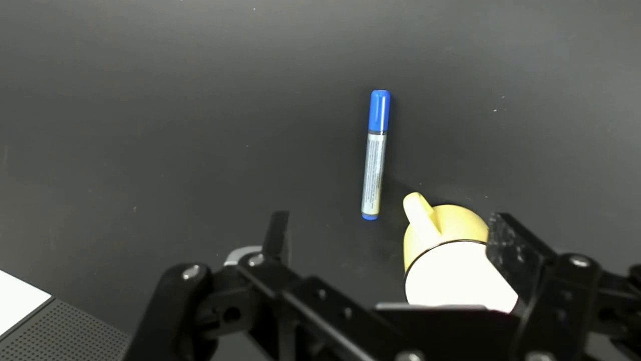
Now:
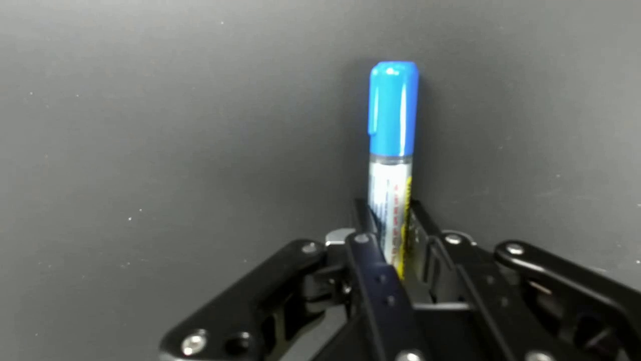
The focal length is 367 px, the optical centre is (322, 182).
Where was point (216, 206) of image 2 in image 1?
[288, 144]
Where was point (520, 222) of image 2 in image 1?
[430, 169]
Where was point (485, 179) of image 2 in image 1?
[414, 146]
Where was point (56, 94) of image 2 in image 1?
[225, 84]
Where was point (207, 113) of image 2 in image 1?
[290, 100]
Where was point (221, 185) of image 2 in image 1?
[291, 134]
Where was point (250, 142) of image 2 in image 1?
[308, 116]
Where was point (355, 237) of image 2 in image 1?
on the gripper
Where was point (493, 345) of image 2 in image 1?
on the gripper
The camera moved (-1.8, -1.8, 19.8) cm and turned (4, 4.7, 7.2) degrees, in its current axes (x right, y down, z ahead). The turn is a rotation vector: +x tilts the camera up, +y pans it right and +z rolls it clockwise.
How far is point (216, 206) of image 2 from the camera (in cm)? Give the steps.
Match in image 1: (288, 144)
Lens distortion: small
With the camera's turn undone = (288, 144) rotated by (-4, -4.7, -7.2) degrees = (255, 176)
Parallax in x = 255 − 216 = 39 px
Pixels from centre = 255 − 322 = -67 px
Depth = (focal length × move right − pixels from centre × move ahead) / parallax = (367 × (-1.8) − (-67) × 19.8) / 39 = (-660.6 − (-1326.6)) / 39 = 666 / 39 = 17.1 cm
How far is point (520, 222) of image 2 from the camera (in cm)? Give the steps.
Match in image 1: (430, 169)
Lens distortion: small
With the camera's turn undone = (430, 169) rotated by (-4, -4.7, -7.2) degrees = (397, 183)
Parallax in x = 397 − 520 = -123 px
Pixels from centre = 397 − 322 = 75 px
Depth = (focal length × move right − pixels from centre × move ahead) / parallax = (367 × (-1.8) − 75 × 19.8) / (-123) = (-660.6 − 1485) / (-123) = -2145.6 / (-123) = 17.4 cm
